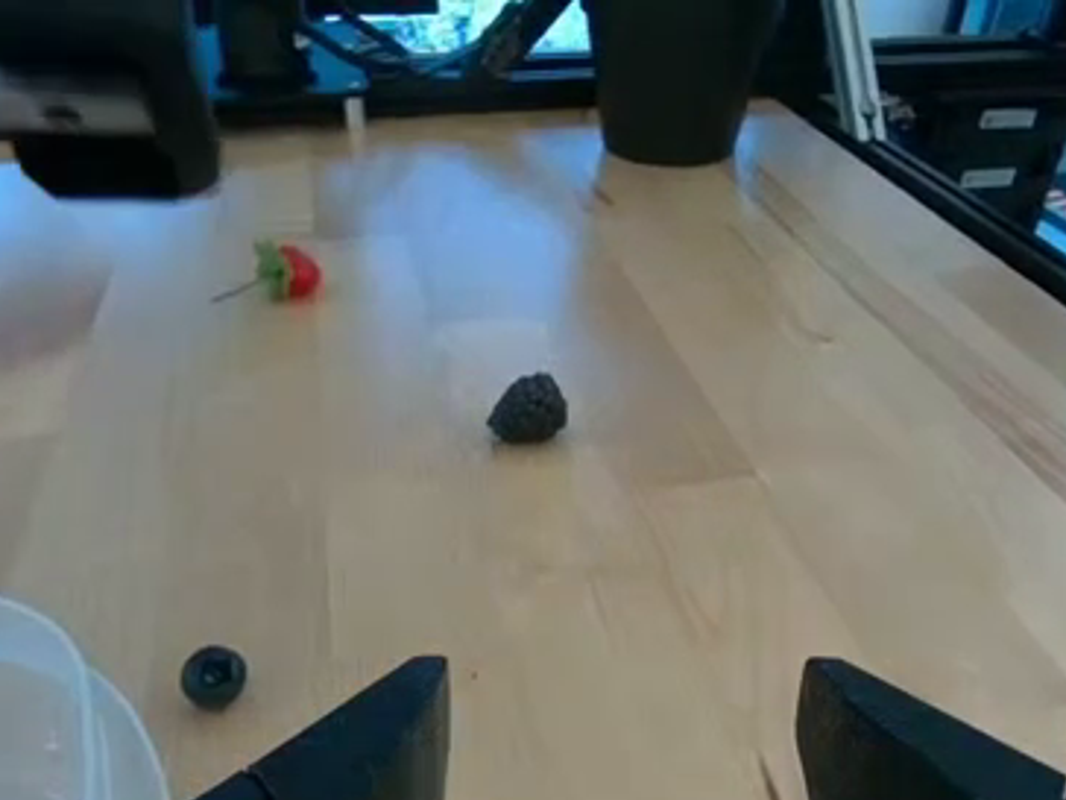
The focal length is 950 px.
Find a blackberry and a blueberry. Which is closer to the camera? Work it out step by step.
Blackberry: at (528, 408), depth ≈ 33.0 cm
Blueberry: at (209, 678), depth ≈ 23.9 cm
Compare the depths: 23.9 < 33.0
Answer: blueberry
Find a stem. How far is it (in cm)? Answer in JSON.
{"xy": [270, 273], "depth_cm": 41.9}
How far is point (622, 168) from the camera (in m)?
0.567
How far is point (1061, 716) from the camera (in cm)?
24.0
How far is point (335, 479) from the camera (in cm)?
31.6
